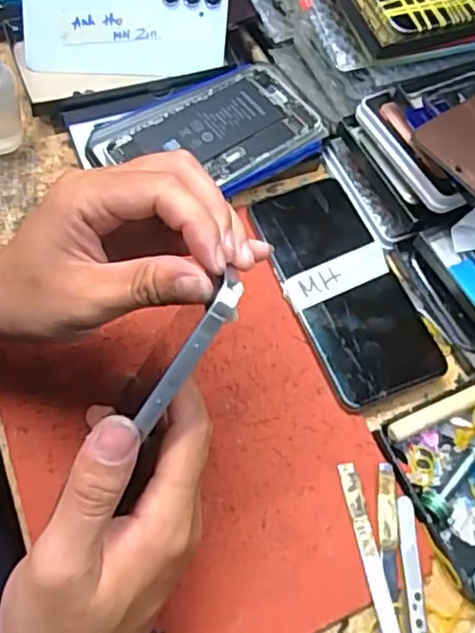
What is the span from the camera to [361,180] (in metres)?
0.48

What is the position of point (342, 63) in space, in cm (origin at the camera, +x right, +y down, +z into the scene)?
(7.2, -17.7, 42.1)

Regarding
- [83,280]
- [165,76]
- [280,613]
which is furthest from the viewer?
[165,76]

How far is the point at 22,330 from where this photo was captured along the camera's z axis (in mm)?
296

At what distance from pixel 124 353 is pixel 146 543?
0.14 meters

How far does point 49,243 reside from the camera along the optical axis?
0.28 metres

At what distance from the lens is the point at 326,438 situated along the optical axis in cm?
40.5

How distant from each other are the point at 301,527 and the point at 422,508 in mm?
70

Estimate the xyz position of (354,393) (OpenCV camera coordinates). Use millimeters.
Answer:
(71, 43, 412)

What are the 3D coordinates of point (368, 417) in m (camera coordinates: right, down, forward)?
(0.080, 0.058, 0.414)

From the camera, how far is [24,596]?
0.873ft

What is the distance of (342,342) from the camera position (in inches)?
16.60

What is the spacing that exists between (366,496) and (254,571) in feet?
0.25

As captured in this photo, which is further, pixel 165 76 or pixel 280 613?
pixel 165 76

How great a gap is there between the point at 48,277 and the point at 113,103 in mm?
235

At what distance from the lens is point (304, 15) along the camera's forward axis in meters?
0.46

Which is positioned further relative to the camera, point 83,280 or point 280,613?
point 280,613

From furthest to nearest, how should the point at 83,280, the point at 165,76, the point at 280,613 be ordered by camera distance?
1. the point at 165,76
2. the point at 280,613
3. the point at 83,280

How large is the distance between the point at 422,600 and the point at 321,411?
0.354 ft

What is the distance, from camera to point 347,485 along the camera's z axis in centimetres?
39.2

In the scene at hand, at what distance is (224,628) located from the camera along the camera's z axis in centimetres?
35.6

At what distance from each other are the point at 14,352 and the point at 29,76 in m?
0.23
